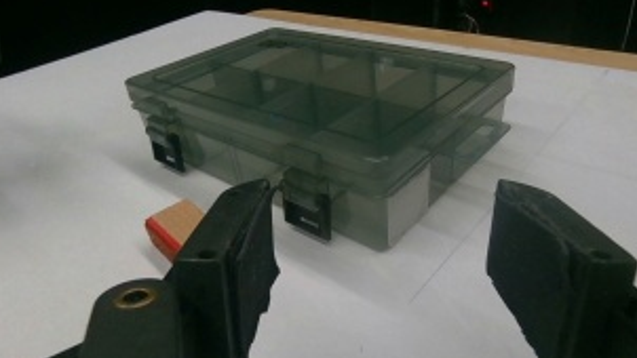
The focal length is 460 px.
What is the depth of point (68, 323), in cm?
18.8
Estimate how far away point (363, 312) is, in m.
0.181
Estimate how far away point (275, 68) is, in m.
0.308
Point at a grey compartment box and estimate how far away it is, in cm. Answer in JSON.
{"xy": [357, 121], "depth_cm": 23.2}
